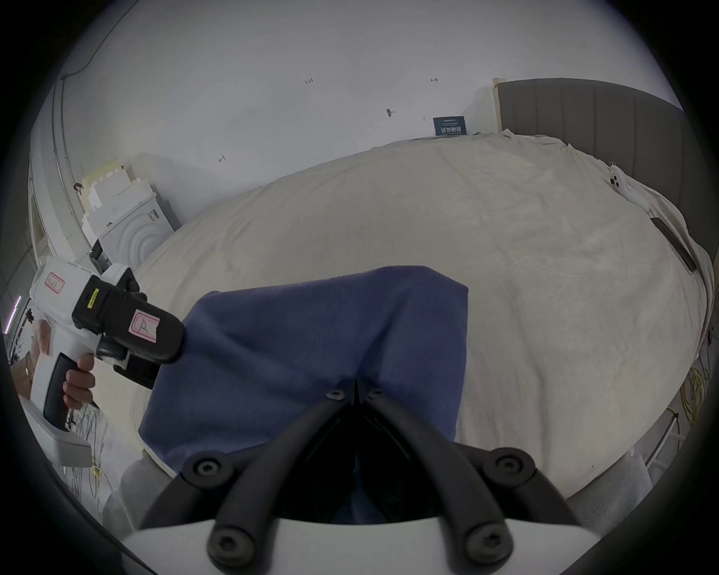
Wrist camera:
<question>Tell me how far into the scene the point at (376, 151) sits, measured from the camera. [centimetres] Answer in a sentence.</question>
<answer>The distance from the camera to the point at (376, 151) is 73.5 centimetres.</answer>
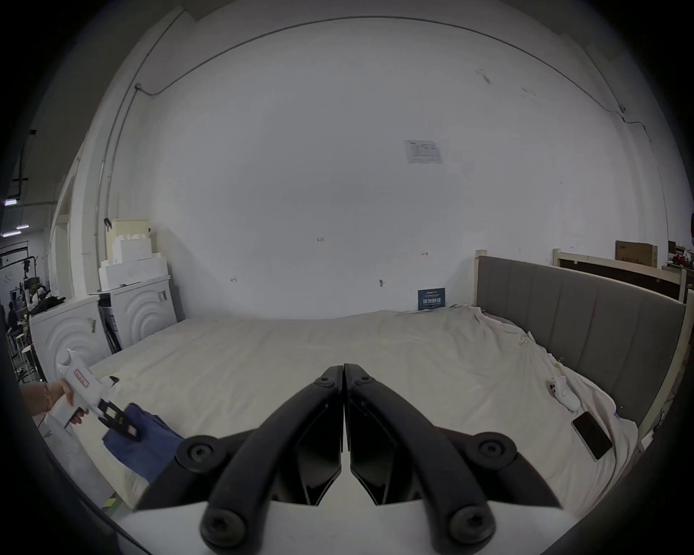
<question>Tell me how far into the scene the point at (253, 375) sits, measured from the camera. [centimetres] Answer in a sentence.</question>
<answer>The distance from the camera to the point at (253, 375) is 61.0 centimetres.</answer>
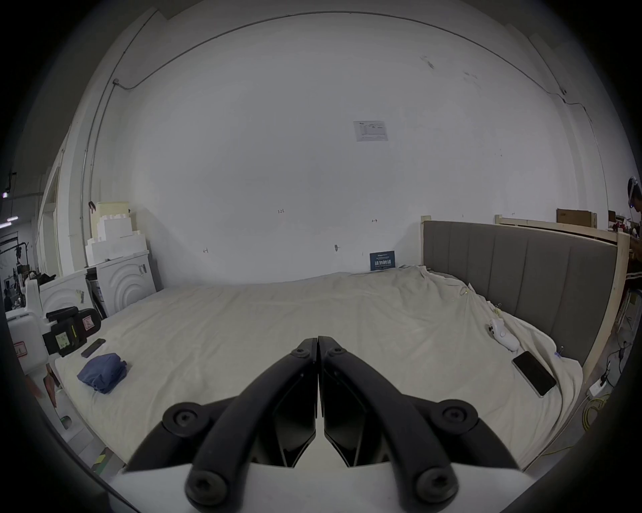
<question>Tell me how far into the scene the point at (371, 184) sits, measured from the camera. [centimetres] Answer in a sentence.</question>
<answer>The distance from the camera to the point at (371, 184) is 117.1 centimetres.</answer>
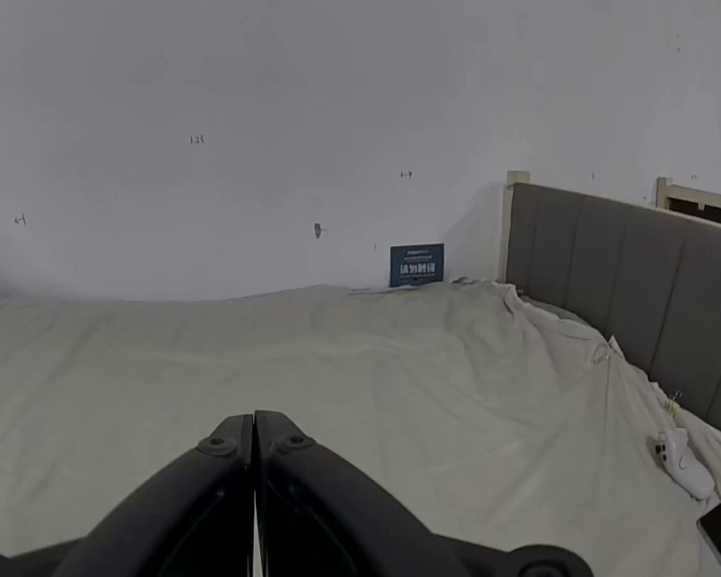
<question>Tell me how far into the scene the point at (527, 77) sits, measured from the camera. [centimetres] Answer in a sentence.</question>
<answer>The distance from the camera to the point at (527, 77) is 115.3 centimetres.</answer>
